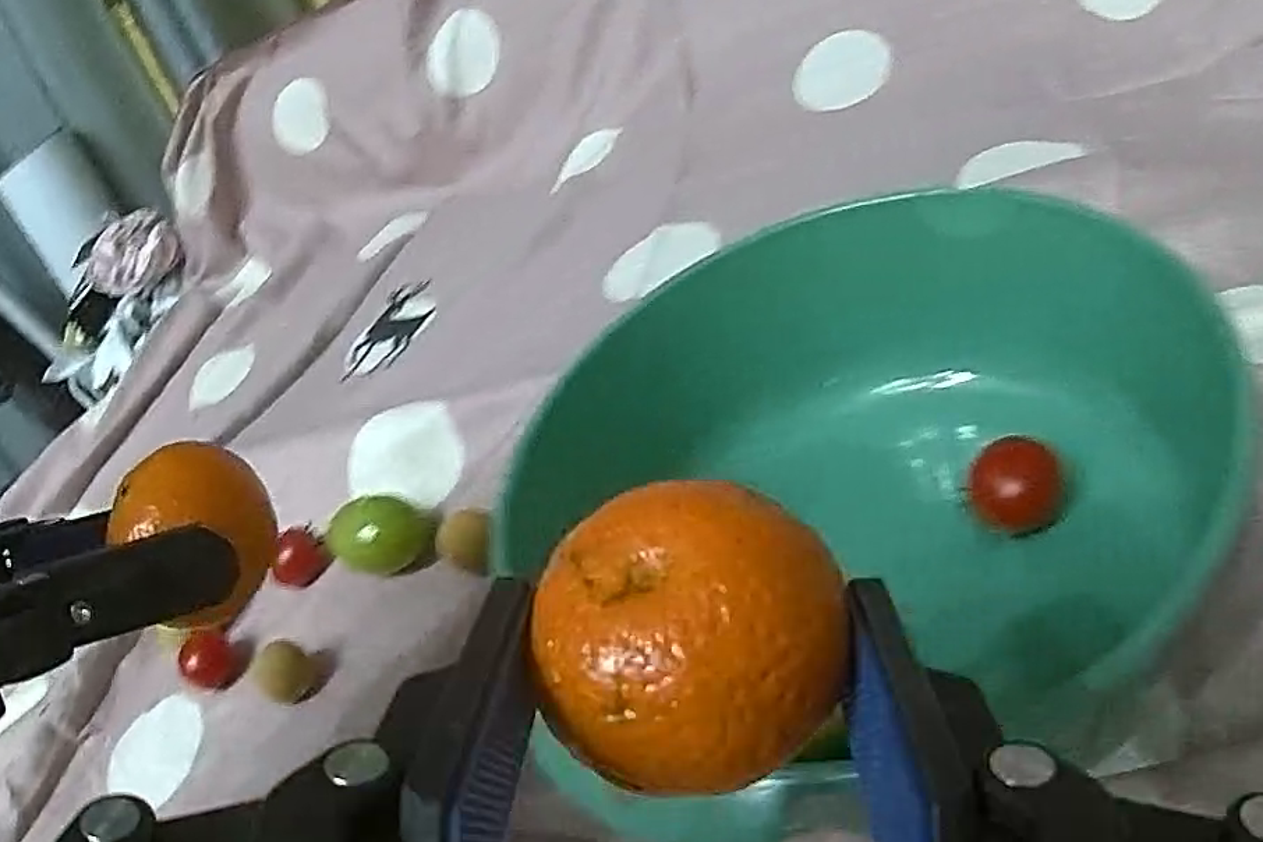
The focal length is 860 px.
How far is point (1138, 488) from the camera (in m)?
0.238
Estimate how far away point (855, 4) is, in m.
0.546
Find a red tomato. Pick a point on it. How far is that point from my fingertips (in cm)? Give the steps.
Where the fingertips would meet: pixel (704, 624), depth ≈ 12.9 cm
Red tomato: pixel (1018, 484), depth ≈ 24.4 cm
Forward = object depth - fingertip depth = 24.4 - 12.9 = 11.5 cm
Right of the fingertips ≈ 9.5 cm
Down from the fingertips ≈ -0.8 cm
Total distance = √(forward² + right² + down²) = √(11.5² + 9.5² + (-0.8)²) = 14.9 cm
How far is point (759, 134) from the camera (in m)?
0.542
